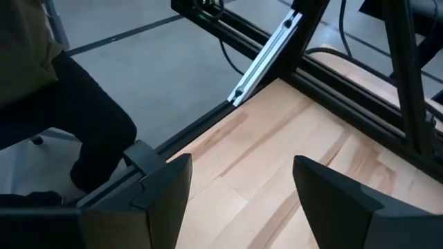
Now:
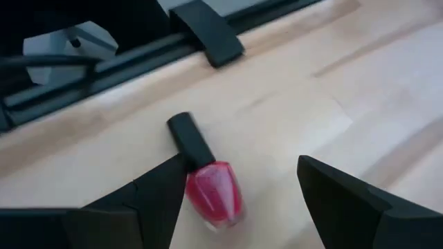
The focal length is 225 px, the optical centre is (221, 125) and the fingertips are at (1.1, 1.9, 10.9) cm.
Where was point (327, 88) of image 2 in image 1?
[229, 183]
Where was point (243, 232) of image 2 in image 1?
out of view
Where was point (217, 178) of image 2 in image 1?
out of view
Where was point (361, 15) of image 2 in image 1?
[248, 124]
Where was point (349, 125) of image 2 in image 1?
[245, 205]
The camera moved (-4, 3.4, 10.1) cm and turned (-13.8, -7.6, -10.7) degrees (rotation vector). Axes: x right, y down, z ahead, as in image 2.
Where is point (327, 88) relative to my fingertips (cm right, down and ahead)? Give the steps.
Same point in image 1: (229, 183)
Lens distortion: small
Corrected for the turn = (229, 183) rotated by (13.8, 7.6, 10.7) degrees = (253, 131)
Disparity in x = 253 - 327 = -74 px
Pixels from centre = 253 - 221 = 32 px
Depth = (focal length * move right - pixels from centre * move ahead) / disparity = (225 * (-4) - 32 * 10.1) / (-74) = (-900 - 323.2) / (-74) = -1223.2 / (-74) = 16.5 cm
Right of the camera = (x - centre x) * depth / focal length = (327 - 221) * 16.5 / 225 = 7.8 cm
Down from the camera = (y - centre y) * depth / focal length = (88 - 125) * 16.5 / 225 = -2.7 cm
Offset = (right, down, depth) - fingertips = (7.8, -2.7, 16.5) - (1.1, 1.9, 10.9) = (6.7, -4.6, 5.6) cm
Between the fingers? no
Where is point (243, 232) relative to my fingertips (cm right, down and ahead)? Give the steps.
Same point in image 1: out of view, so can't triangulate
Depth by eye ≈ 11.7 cm
Right of the camera = (x - centre x) * depth / focal length = (243 - 221) * 11.7 / 225 = 1.1 cm
Down from the camera = (y - centre y) * depth / focal length = (232 - 125) * 11.7 / 225 = 5.6 cm
Offset = (right, down, depth) - fingertips = (1.1, 5.6, 11.7) - (1.1, 1.9, 10.9) = (0.0, 3.7, 0.8) cm
Between the fingers? no
